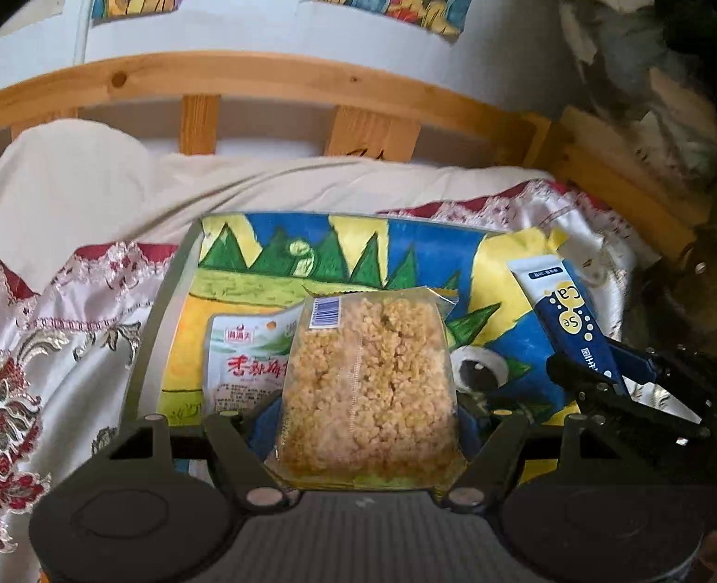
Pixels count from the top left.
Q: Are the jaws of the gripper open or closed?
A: They are open.
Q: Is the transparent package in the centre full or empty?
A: It is full.
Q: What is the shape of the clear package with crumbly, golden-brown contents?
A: The package is roughly rectangular.
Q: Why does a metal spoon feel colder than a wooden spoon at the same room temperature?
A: Metal conducts heat away from the hand faster than wood does.
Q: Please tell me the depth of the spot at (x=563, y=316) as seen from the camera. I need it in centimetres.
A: approx. 18.9 cm
